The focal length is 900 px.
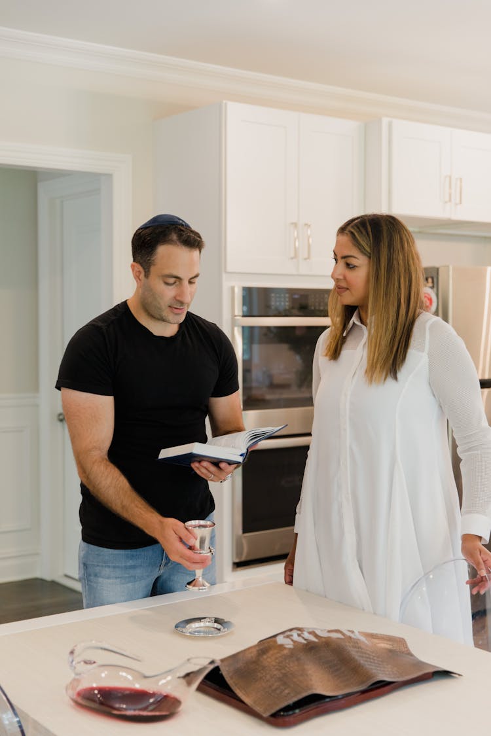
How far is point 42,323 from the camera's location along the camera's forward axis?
187 inches

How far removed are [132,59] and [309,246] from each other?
1112 mm

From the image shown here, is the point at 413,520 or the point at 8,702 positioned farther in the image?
the point at 413,520

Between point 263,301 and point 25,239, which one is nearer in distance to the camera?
point 263,301

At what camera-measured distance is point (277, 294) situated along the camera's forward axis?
3.78 meters

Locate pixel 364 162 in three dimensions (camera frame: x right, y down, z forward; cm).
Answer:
(54, -94, 409)

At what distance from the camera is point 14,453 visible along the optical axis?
4.78 metres

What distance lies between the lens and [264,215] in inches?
147

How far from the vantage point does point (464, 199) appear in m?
4.34

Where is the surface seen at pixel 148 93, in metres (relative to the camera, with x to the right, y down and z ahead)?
(-0.43, -1.22, 3.99)

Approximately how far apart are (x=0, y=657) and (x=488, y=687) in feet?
2.53

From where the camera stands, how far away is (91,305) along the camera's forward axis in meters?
4.52

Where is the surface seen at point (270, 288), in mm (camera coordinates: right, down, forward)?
(106, -332, 3758)

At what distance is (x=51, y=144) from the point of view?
373cm

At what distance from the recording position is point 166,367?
212 centimetres

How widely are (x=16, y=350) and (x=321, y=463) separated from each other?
305 centimetres

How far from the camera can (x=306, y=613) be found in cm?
169

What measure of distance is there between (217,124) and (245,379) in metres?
1.04

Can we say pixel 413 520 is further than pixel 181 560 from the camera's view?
Yes

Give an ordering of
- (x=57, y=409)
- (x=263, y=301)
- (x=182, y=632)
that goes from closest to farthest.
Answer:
(x=182, y=632) → (x=263, y=301) → (x=57, y=409)

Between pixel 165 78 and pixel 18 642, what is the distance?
120 inches

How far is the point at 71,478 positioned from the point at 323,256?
1804 mm

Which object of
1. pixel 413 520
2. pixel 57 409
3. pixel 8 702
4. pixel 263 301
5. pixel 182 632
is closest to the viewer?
pixel 8 702
